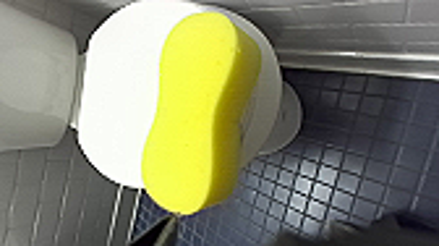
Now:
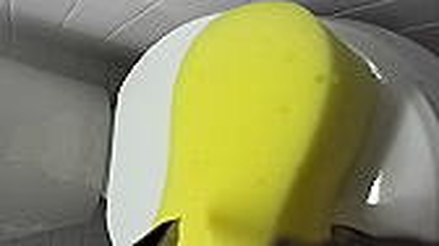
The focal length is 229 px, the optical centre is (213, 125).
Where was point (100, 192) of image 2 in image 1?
[67, 123]
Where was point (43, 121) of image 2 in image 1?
[15, 56]
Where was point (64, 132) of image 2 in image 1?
[34, 68]
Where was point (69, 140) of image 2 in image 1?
[38, 75]
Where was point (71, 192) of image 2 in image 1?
[41, 117]
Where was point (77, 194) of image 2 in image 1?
[45, 120]
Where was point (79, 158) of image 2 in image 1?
[47, 91]
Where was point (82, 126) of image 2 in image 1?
[49, 65]
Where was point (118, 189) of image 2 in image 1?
[82, 118]
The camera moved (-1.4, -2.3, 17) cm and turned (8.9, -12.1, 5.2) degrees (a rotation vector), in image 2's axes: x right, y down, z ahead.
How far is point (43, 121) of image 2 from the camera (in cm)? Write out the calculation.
Match in image 1: (15, 56)
Lens distortion: small
With the camera's turn undone = (15, 56) rotated by (-8.9, 12.1, -5.2) degrees = (88, 113)
Disparity in x = 88 - 43 = 45 px
Pixels from centre = 88 - 213 = -125 px
Depth = (focal length × move right - pixels from centre × move ahead) / disparity = (229 × (-1.4) - (-125) × 17) / 45 = (-320.6 - (-2125)) / 45 = 1804.4 / 45 = 40.1 cm
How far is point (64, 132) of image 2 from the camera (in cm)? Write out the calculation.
Match in image 1: (34, 68)
Lens distortion: small
With the camera's turn undone = (34, 68) rotated by (-8.9, 12.1, -5.2) degrees = (102, 121)
Disparity in x = 102 - 64 = 38 px
Pixels from centre = 102 - 213 = -111 px
Depth = (focal length × move right - pixels from centre × move ahead) / disparity = (229 × (-1.4) - (-111) × 17) / 38 = (-320.6 - (-1887)) / 38 = 1566.4 / 38 = 41.2 cm
